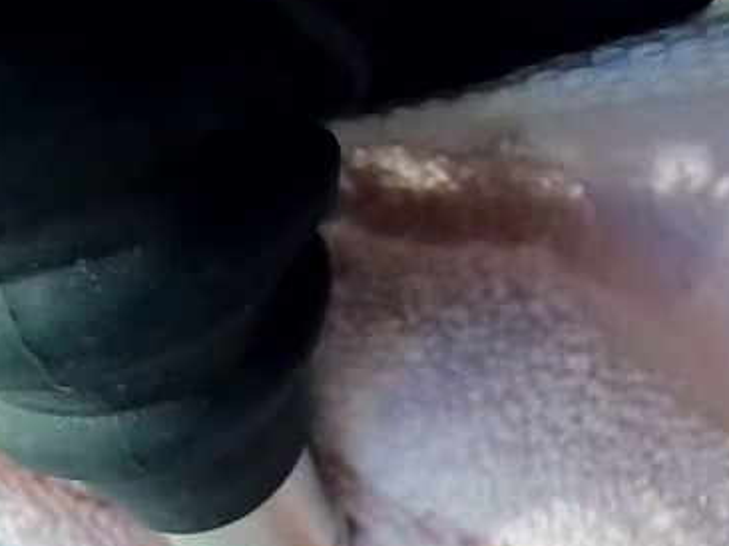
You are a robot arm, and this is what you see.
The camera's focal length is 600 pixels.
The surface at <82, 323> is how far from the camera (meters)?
0.053 m or so.
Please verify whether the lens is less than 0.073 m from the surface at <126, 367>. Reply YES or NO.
YES
